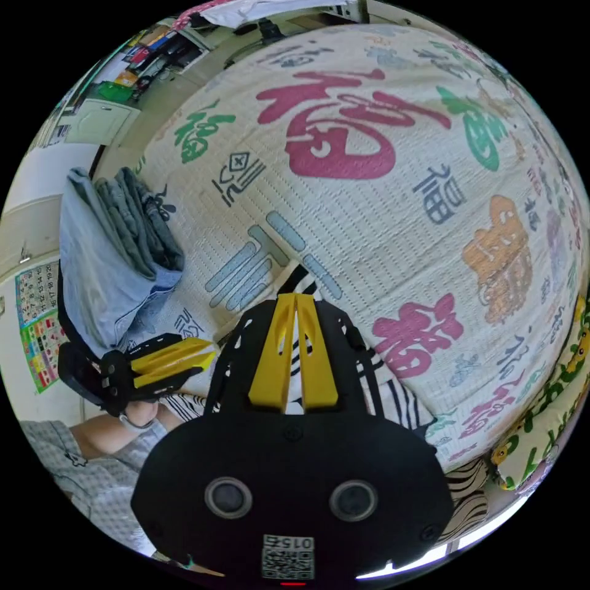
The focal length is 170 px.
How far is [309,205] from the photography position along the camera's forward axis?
0.194m

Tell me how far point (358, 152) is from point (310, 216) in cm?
10.3

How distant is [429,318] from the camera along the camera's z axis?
20.6 centimetres

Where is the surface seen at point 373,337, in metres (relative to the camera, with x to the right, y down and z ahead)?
(0.110, 0.053, 0.234)

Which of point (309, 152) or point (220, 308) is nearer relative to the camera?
point (309, 152)

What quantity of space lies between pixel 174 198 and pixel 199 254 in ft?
0.412

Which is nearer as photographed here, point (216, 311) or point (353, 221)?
point (353, 221)

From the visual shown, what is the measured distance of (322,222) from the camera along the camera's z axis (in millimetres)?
200

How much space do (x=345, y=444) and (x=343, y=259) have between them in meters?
0.203

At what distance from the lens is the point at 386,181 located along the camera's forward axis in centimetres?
16.5

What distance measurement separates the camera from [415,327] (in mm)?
215

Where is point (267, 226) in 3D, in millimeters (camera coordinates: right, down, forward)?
(-40, -98, 214)

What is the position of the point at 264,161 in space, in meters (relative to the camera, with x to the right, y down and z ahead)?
(-0.043, -0.183, 0.182)

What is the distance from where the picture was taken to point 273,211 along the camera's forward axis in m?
0.205

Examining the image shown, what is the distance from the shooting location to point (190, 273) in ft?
0.880

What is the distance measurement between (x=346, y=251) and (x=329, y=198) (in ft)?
0.229

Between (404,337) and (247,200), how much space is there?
0.963ft

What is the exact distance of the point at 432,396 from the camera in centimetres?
23.7

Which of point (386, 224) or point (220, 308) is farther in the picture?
point (220, 308)

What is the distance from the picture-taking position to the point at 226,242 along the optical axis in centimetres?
23.4

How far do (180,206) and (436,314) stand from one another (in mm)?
444
